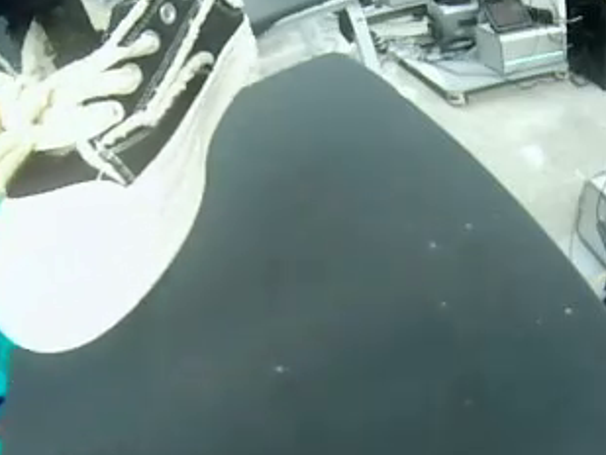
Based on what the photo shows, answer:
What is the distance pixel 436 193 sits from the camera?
16.58 inches

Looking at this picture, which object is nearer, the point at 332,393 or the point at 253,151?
the point at 332,393

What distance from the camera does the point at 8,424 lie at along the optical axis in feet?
1.30

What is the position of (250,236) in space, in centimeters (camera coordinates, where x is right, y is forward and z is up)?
(-5.9, 46.6, -0.9)

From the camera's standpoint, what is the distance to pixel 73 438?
0.35 metres

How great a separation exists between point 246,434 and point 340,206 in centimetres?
25.5

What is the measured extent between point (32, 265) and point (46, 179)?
3.3cm

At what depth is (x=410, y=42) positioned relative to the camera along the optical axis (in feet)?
7.63

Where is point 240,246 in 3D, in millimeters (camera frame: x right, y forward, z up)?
(-70, 460, -20)

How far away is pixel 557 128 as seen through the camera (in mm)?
1538

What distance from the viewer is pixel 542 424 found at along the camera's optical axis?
23.1cm

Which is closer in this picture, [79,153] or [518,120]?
[79,153]

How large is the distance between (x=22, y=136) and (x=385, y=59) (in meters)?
2.53

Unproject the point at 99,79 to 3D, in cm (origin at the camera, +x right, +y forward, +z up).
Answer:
(-7.8, 14.5, 6.4)

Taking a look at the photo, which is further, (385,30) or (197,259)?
(385,30)

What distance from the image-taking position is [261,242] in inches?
17.82

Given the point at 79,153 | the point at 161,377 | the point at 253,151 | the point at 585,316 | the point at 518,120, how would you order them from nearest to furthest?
the point at 79,153 → the point at 585,316 → the point at 161,377 → the point at 253,151 → the point at 518,120

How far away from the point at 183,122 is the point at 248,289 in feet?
0.85

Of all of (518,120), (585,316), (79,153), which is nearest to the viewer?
(79,153)

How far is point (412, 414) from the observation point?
0.885 ft

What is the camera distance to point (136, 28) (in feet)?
0.51

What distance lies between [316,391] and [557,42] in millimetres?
2216

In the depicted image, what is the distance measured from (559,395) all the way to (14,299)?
1.077 ft
